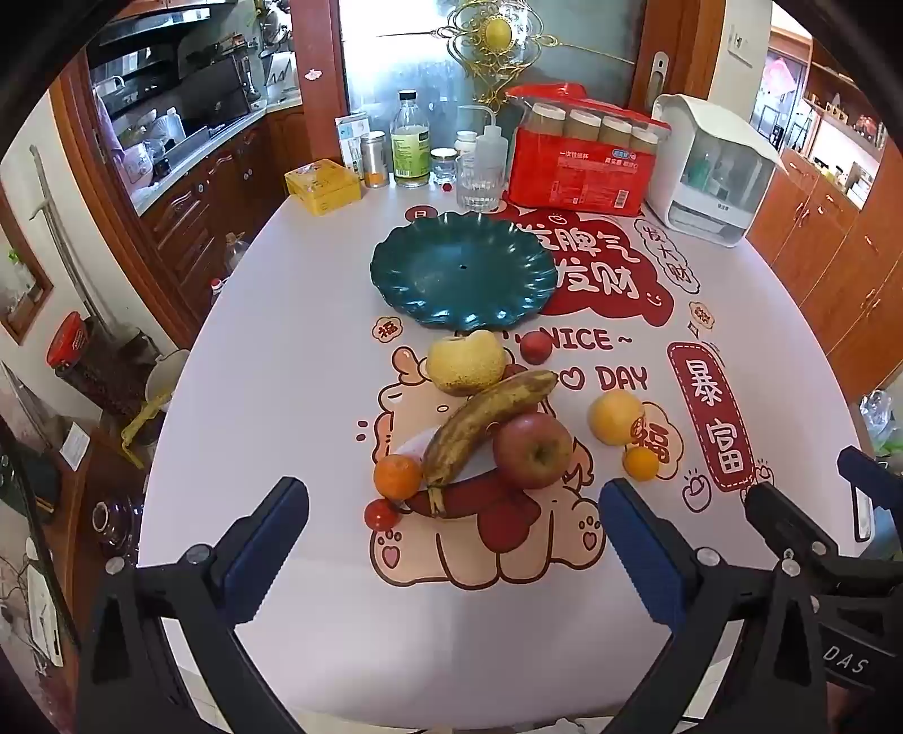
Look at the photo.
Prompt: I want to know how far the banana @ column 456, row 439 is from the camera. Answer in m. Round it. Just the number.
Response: 0.29

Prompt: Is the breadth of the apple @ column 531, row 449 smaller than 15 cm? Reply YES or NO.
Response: YES

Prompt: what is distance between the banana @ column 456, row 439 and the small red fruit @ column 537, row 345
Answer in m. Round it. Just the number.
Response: 0.14

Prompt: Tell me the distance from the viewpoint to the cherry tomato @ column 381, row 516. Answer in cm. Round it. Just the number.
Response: 26

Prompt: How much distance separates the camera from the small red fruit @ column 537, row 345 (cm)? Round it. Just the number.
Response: 35

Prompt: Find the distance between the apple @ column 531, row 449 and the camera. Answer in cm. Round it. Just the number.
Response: 26

